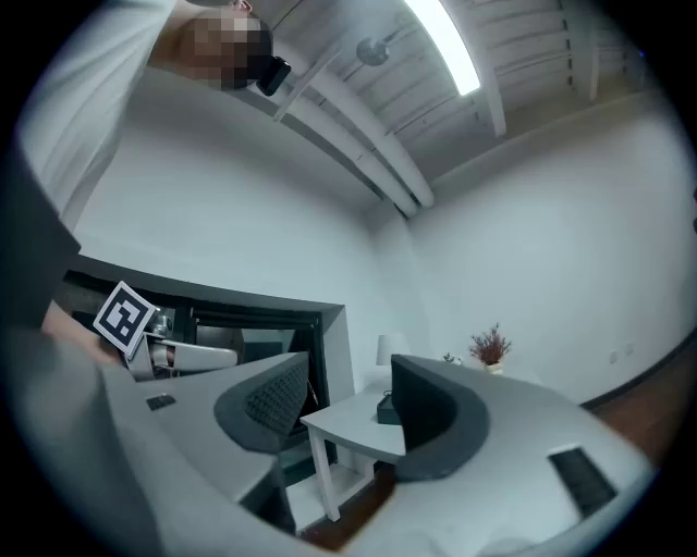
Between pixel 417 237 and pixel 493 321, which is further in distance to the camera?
pixel 417 237

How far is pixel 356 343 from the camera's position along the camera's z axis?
1.084 metres

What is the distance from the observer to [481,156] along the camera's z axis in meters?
1.178

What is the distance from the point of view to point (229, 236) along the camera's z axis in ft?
2.253

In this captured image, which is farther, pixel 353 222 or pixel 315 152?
pixel 353 222

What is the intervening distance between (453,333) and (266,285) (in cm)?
149.4

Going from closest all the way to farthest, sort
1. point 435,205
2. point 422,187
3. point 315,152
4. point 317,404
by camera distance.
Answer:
point 317,404 → point 315,152 → point 422,187 → point 435,205

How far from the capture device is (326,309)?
3.968 feet

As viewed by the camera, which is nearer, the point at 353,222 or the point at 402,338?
the point at 402,338

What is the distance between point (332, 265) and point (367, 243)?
67.6cm

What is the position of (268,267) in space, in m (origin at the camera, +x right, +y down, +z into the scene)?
(-0.434, -0.044, 0.805)

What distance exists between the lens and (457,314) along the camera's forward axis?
127.4 centimetres

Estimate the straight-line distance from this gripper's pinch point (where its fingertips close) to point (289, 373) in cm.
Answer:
3.7

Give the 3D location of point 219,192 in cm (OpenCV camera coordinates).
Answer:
(-72.6, -46.1, 69.9)

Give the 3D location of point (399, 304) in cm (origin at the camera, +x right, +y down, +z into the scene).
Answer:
(44.6, 26.7, 147.6)

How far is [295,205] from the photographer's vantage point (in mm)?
1115

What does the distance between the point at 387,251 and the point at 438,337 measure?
0.975m

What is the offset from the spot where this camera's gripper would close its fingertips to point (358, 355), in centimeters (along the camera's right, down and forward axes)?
(5.9, 49.4, 94.7)

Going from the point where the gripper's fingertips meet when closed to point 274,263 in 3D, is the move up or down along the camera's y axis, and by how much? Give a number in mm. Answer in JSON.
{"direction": "up", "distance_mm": 116}

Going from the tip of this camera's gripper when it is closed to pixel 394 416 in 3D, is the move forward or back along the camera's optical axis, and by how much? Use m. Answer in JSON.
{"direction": "forward", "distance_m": 0.381}

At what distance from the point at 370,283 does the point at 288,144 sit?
1.425 meters

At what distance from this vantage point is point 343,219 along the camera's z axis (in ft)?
5.046

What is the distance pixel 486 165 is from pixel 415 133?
816 mm

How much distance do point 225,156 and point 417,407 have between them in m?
1.407

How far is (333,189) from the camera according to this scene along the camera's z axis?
5.300ft

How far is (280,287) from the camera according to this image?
0.818 m

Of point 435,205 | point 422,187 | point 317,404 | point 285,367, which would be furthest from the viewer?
point 435,205
